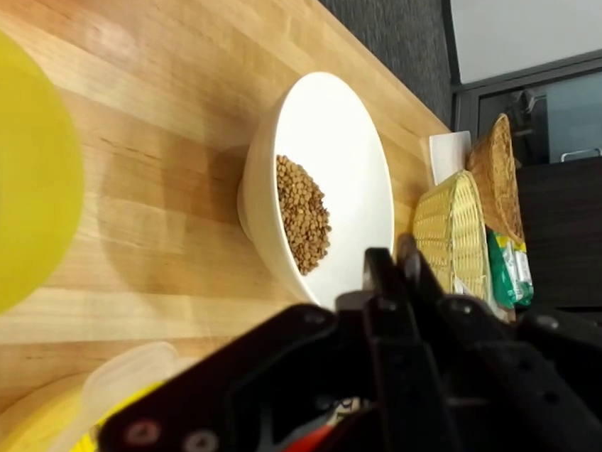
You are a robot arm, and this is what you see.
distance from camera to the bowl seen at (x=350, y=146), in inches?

17.0 in.

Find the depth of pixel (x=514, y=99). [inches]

170.3 in.

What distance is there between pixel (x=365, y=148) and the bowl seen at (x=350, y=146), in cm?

1.3 cm.

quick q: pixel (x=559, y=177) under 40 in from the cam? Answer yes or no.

No.

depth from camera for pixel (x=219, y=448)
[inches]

3.4 in.

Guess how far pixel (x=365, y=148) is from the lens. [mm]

432 mm.

